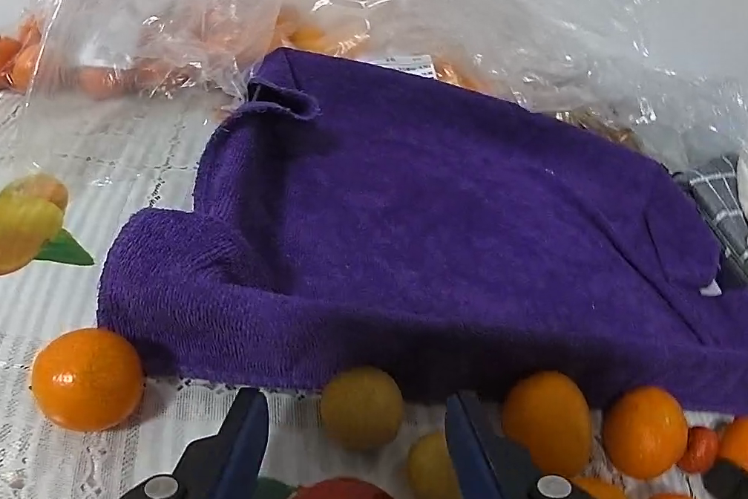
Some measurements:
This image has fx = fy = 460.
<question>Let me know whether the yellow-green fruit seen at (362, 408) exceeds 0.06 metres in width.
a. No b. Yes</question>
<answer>a.</answer>
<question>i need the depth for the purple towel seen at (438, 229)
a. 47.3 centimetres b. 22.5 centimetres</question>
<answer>b.</answer>
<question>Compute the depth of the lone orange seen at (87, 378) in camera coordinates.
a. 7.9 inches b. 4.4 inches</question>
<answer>b.</answer>
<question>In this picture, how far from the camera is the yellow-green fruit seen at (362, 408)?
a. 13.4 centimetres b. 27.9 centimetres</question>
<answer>a.</answer>
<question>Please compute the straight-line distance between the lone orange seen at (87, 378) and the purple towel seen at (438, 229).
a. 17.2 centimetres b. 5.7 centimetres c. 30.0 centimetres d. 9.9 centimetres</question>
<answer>a.</answer>
